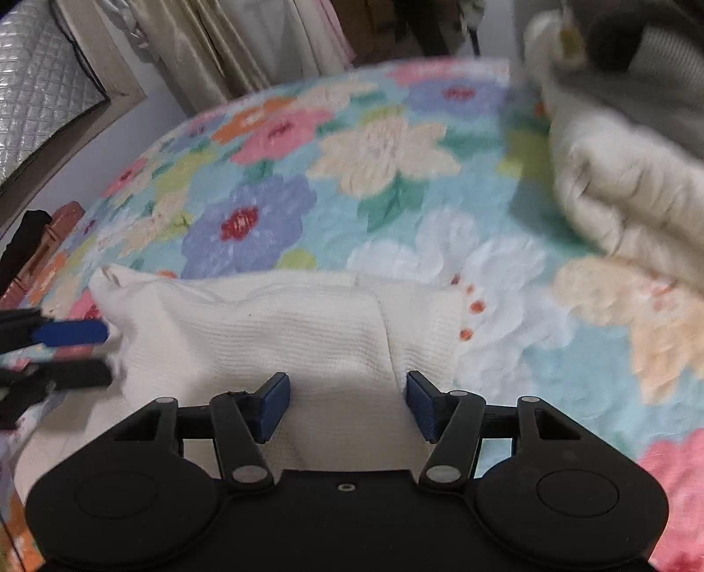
Operator: distance from camera to the surface at [209, 351]? I need it in centimetres. Number only.
Robot: 14.9
Operator: Which one is deeper in the image, the surface at [335, 187] or the surface at [384, 386]?
Robot: surface at [335, 187]
Operator: Which is nearer in depth, the surface at [338, 360] or the surface at [158, 121]?
Robot: surface at [338, 360]
